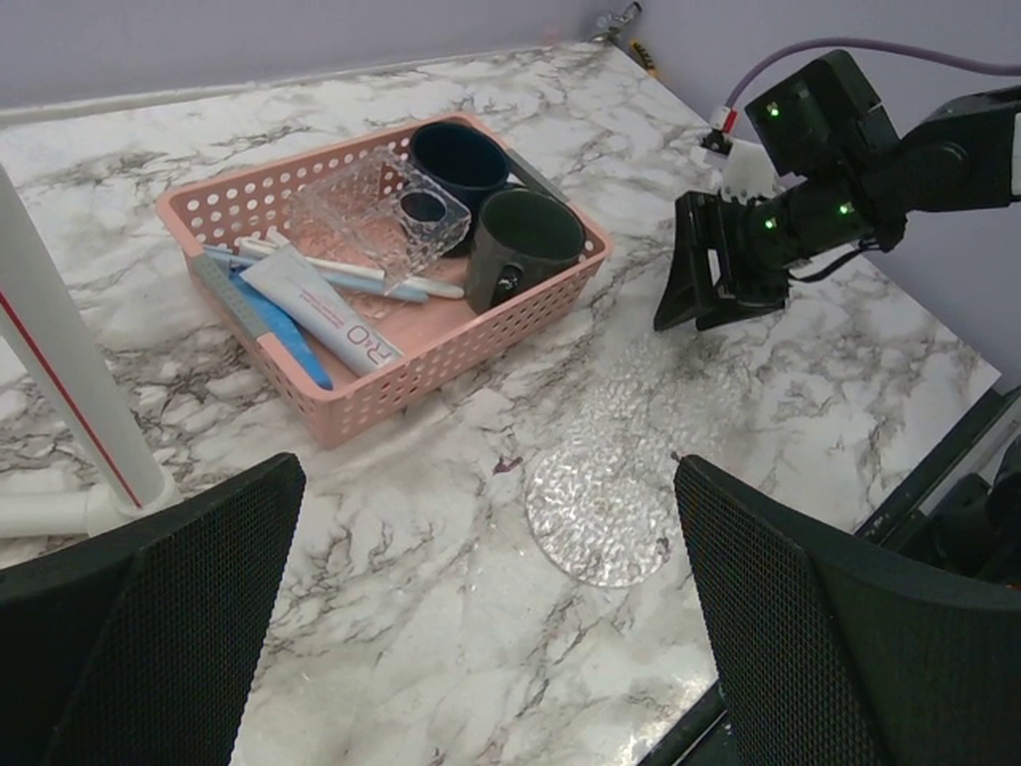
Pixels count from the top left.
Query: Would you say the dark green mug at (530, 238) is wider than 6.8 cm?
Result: yep
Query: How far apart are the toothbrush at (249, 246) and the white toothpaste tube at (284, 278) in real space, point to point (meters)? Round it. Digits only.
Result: 0.04
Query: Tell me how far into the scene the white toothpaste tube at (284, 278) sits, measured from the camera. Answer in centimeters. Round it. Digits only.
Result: 48
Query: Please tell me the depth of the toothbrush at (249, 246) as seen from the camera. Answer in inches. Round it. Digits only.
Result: 19
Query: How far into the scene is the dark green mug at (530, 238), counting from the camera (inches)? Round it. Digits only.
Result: 21
